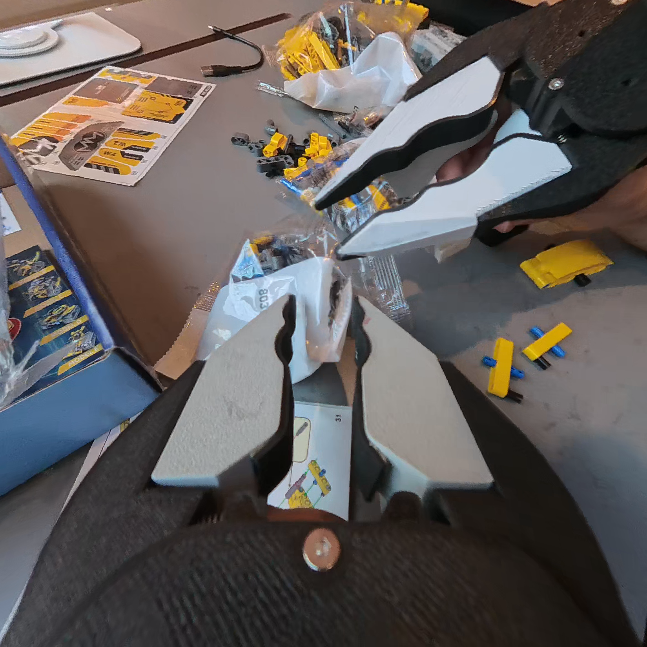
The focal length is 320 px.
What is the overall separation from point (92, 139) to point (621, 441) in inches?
17.85

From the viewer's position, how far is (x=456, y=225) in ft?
0.46

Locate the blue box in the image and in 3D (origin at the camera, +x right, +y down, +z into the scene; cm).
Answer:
(42,420), at (-10.8, 3.8, 12.2)

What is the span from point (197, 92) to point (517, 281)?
14.70 inches

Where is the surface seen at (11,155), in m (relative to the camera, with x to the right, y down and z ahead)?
(-0.168, -0.090, 0.173)

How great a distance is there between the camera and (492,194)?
0.14 metres

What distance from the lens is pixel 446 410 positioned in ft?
0.26

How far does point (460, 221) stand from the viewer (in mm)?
138

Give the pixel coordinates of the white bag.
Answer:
(266,298)

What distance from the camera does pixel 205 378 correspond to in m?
0.09

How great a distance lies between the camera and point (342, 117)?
33.0cm

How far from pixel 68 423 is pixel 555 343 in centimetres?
26.4

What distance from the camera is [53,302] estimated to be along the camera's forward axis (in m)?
0.19

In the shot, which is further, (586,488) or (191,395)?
(586,488)

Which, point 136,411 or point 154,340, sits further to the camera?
point 154,340

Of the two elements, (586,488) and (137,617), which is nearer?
(137,617)

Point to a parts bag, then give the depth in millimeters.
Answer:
(295, 277), 148 millimeters

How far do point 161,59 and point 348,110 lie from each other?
24.1 centimetres

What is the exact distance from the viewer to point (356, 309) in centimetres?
12.2

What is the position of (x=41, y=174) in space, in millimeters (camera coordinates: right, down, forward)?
(-227, -120, 258)
